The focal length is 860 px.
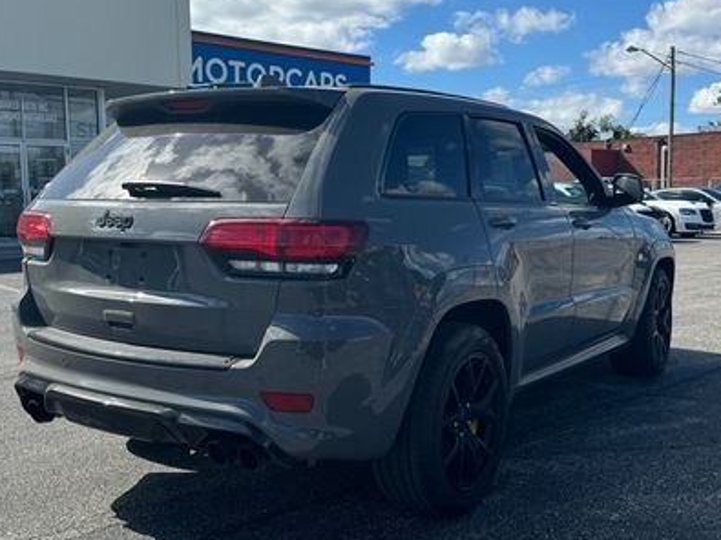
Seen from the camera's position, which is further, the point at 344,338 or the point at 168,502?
the point at 168,502

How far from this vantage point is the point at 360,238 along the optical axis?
3.30 meters

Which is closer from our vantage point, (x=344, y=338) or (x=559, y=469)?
(x=344, y=338)

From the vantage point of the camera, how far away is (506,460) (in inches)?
184

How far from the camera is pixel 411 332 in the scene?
3.47 metres

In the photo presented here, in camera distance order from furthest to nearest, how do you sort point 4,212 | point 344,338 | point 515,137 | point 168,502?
point 4,212, point 515,137, point 168,502, point 344,338

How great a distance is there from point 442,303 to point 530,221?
43.7 inches

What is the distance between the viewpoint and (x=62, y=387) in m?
3.63

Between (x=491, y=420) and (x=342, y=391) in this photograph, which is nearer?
(x=342, y=391)

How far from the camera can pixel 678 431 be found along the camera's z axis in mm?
5209

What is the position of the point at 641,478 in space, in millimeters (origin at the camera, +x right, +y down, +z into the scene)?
(1419, 1056, 4381)

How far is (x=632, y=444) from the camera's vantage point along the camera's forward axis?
4.93m

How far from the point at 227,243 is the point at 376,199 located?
2.08ft

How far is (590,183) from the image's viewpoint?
219 inches

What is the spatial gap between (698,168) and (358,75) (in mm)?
31678

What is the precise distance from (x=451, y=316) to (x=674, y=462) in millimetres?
1707

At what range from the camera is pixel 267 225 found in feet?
10.6

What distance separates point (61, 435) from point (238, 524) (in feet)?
5.94

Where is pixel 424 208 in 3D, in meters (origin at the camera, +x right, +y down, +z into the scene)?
(0.27, -0.26, 3.70)

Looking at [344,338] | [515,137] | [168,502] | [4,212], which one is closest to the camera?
[344,338]

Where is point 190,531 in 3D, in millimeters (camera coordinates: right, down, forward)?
(-738, 1137, 3716)

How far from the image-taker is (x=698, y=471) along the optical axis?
4.51m

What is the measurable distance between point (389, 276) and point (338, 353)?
1.27 ft
